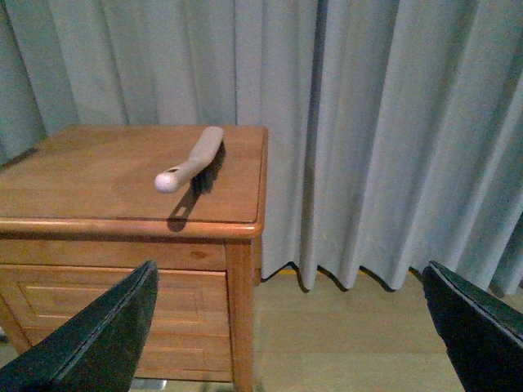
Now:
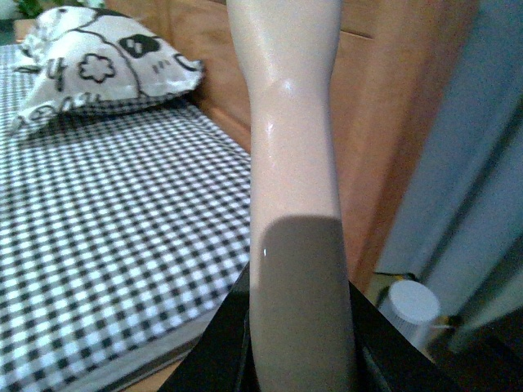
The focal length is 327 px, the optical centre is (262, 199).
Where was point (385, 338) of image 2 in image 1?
on the gripper
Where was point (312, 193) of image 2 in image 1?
moved
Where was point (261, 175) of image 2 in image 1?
moved
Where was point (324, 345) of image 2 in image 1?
moved
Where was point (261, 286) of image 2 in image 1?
moved
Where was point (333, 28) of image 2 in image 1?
moved
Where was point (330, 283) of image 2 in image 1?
on the gripper
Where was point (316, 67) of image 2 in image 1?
moved
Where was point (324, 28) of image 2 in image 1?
moved
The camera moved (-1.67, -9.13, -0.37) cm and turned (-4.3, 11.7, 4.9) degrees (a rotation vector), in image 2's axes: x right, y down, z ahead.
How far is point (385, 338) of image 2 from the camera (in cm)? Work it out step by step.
Match in image 1: it moves with the camera, so can't triangulate
Depth by eye ≈ 6.7 cm
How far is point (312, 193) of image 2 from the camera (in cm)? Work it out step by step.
Match in image 1: it moved, so can't triangulate
Depth by eye ≈ 7.9 cm
